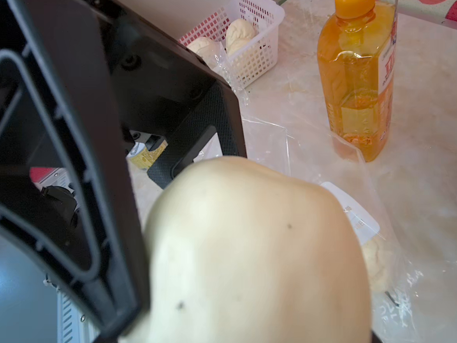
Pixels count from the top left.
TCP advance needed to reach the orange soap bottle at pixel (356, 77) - 0.218 m
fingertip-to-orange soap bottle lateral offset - right by 0.128 m
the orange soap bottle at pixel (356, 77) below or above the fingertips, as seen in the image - above
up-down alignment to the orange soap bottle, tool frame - up by 0.031 m
